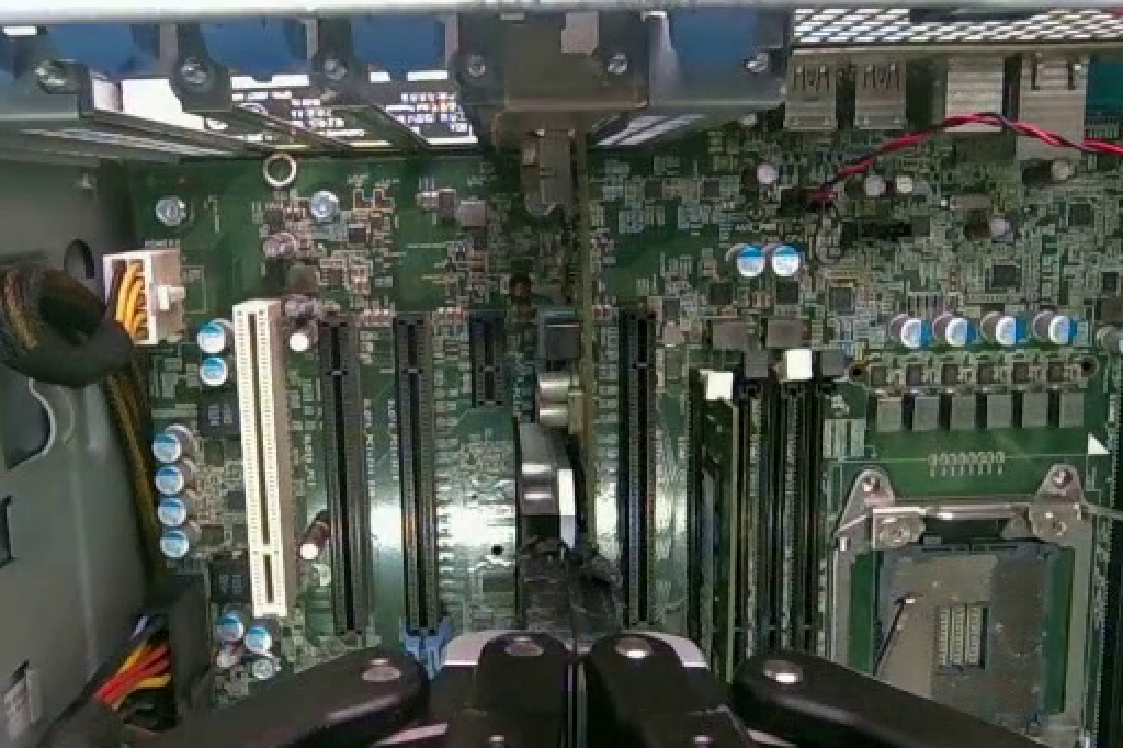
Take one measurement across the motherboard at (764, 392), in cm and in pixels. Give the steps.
Physical size: about 27.5 cm
Edge pixels: (150, 355), (1122, 415)
Size in the image = sqrt((1122 - 150)^2 + (415 - 355)^2) = 974 px
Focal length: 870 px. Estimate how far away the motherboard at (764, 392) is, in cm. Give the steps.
Depth = focal length * physical size / size in the image = 870 * 27.5 / 974 = 24.6 cm
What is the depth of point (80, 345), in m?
0.187
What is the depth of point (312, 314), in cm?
23.5
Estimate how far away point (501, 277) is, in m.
0.237
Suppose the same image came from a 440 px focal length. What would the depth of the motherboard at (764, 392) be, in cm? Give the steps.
Depth = focal length * physical size / size in the image = 440 * 27.5 / 974 = 12.4 cm
